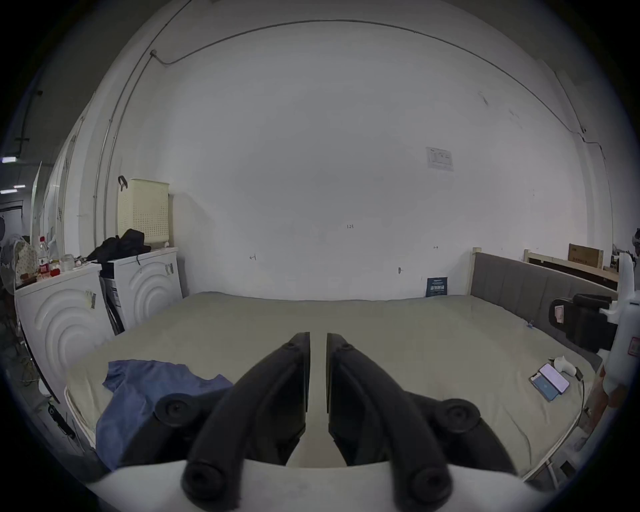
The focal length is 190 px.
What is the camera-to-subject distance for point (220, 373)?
464 millimetres

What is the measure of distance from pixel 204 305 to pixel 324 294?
2.485ft

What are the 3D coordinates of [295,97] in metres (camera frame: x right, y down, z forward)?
(-0.179, -1.129, 1.016)

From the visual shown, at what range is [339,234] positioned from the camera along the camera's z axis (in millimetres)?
1162

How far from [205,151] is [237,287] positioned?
105.3 cm

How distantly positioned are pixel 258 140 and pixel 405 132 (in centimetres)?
101.4

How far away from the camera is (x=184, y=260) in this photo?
4.088 ft

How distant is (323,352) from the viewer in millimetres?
621

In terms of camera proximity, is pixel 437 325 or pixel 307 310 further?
pixel 307 310

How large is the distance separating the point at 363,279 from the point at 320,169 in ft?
2.480

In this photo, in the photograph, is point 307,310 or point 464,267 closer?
point 307,310

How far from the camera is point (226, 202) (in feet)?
3.819

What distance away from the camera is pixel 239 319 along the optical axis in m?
0.850

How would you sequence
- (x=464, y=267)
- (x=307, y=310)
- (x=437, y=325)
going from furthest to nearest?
(x=464, y=267)
(x=307, y=310)
(x=437, y=325)

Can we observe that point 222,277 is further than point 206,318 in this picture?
Yes

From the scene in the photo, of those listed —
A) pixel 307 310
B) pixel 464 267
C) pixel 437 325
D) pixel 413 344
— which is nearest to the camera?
pixel 413 344

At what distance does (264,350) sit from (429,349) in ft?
2.021

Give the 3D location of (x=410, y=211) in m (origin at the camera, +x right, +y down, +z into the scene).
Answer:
(0.584, -0.296, 1.121)

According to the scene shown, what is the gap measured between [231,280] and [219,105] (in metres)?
1.388

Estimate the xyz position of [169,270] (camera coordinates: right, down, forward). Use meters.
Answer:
(-1.040, 0.092, 1.029)

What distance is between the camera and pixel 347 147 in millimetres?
1078

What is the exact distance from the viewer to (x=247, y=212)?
1.167 m

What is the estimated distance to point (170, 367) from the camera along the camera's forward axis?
42.9 centimetres
